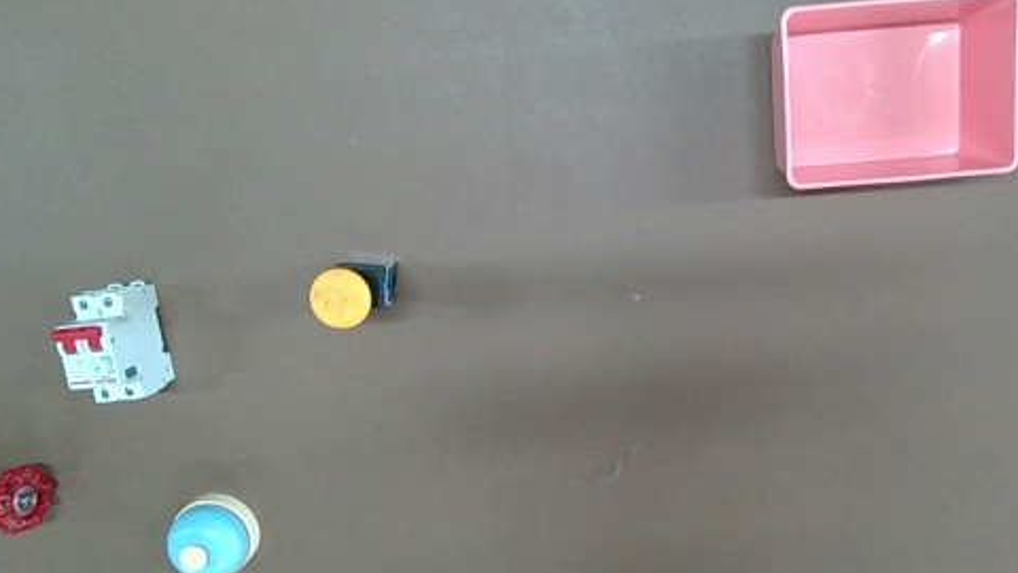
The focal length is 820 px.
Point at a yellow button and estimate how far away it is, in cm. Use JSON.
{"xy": [342, 300], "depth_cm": 52.4}
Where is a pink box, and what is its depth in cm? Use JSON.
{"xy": [893, 90], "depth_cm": 56.5}
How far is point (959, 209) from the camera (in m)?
0.58
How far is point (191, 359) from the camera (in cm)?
61.4
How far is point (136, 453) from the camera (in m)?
0.63
